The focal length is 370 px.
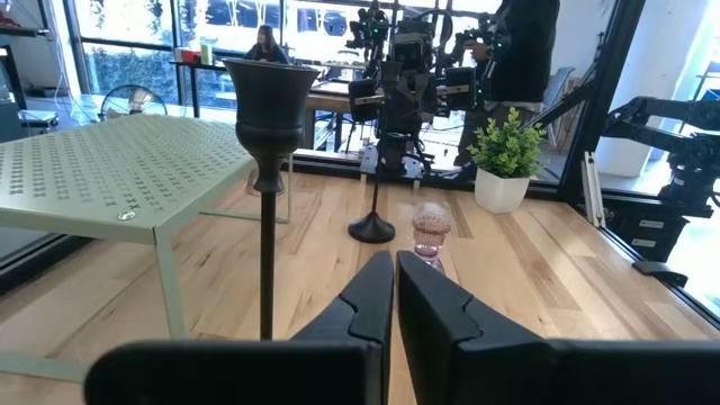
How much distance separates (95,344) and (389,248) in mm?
339

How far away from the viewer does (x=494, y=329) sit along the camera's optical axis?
6.2 cm

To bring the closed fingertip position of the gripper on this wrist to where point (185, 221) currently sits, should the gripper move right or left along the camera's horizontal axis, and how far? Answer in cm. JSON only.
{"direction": "left", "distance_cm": 13.1}

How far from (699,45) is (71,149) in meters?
4.020

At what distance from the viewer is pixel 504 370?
0.139 feet

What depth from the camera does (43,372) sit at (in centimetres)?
27.2

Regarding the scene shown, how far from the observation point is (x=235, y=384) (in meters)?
0.036

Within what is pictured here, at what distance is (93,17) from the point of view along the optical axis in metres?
3.853

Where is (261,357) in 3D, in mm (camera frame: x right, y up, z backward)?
(-10, -15, -35)

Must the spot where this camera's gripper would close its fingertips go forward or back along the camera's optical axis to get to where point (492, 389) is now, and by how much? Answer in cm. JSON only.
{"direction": "back", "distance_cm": 6.4}

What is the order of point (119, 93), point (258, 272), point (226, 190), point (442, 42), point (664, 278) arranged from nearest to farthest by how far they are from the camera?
point (226, 190) < point (258, 272) < point (664, 278) < point (442, 42) < point (119, 93)

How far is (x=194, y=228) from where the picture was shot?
50.5cm

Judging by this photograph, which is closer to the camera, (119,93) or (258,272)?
(258,272)

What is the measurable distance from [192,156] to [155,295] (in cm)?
14.6

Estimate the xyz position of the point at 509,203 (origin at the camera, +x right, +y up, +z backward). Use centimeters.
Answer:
(26.6, 0.7, -66.1)

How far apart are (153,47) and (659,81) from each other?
4.917m

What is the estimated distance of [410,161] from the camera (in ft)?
2.588

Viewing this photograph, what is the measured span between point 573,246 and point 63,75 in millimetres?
5209

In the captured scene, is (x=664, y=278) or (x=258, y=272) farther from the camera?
(x=664, y=278)

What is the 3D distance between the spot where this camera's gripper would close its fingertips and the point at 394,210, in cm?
52.4

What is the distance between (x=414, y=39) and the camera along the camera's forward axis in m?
0.541

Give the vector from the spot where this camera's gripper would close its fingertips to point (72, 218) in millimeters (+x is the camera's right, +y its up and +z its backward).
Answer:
(-185, 12, -108)

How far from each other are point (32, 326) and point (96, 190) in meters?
0.162

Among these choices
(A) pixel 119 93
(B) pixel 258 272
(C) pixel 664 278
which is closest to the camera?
(B) pixel 258 272

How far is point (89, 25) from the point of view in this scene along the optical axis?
3.881 m

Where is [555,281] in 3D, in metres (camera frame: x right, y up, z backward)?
(0.249, -0.097, -0.468)

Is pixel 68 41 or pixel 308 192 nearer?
pixel 308 192
